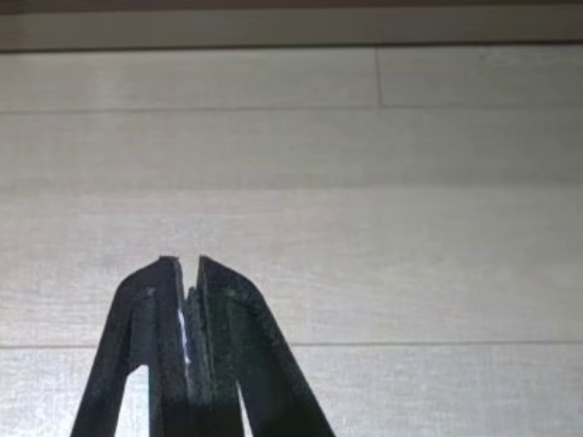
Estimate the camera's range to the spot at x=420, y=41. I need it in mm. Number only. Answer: 798
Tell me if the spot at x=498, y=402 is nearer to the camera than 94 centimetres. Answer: Yes
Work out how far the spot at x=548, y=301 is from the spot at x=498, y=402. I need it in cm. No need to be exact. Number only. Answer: 9
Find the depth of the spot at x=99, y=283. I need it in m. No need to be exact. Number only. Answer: 0.69
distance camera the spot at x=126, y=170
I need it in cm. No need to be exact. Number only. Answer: 73
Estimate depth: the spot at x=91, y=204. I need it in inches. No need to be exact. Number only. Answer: 28
